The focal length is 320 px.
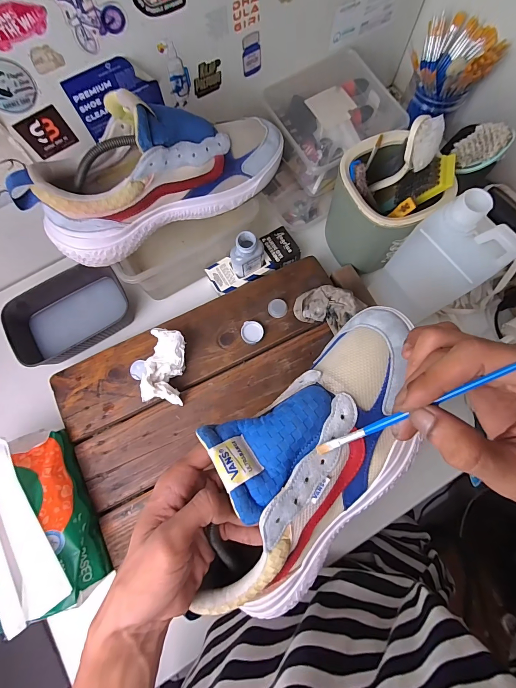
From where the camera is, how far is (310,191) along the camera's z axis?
0.500 meters

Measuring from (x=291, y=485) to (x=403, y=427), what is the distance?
0.085 metres

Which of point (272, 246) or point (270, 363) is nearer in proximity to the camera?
point (270, 363)

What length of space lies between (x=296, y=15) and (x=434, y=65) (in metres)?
0.235

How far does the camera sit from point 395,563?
42.9 cm

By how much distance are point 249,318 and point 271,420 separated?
234 mm

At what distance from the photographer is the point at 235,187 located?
393 millimetres

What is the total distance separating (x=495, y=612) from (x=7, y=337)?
1301 mm

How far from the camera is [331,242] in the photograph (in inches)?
19.55

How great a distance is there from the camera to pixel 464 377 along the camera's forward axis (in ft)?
0.540

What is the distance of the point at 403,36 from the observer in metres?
0.532

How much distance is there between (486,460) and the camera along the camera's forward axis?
0.154 m

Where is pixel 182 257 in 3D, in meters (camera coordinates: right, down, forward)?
(-0.108, -0.123, 0.451)

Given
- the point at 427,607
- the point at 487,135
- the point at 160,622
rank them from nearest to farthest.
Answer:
the point at 160,622, the point at 427,607, the point at 487,135

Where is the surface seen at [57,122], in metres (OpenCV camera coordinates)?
(-0.226, -0.250, 0.359)

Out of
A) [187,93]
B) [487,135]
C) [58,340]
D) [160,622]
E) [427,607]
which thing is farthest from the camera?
[58,340]

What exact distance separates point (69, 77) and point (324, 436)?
0.434 meters

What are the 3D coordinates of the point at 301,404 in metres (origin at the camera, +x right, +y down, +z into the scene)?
(0.033, 0.045, 0.238)

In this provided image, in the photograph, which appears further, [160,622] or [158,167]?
[158,167]

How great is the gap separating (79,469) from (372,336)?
1.290 ft

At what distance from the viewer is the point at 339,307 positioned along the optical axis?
1.375ft

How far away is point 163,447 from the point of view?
1.357ft
